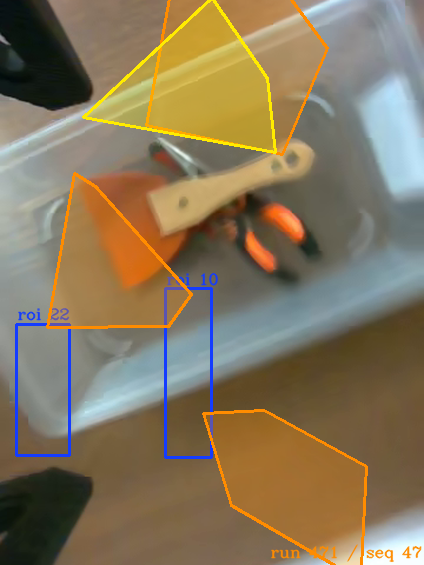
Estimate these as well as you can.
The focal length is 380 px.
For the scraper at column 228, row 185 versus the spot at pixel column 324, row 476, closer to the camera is the scraper at column 228, row 185.
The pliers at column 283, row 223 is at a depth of 13.7 inches.
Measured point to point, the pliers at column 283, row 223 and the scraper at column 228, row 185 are 2.7 inches apart.
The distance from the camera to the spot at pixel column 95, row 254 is 13.9 inches.
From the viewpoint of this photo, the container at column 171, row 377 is 14.7 inches away.
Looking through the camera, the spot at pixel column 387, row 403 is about 15.0 inches away.
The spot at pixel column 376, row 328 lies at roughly 14.6 inches from the camera.
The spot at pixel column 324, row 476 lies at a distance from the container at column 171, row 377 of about 7.5 inches.
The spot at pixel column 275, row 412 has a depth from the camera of 15.0 inches.
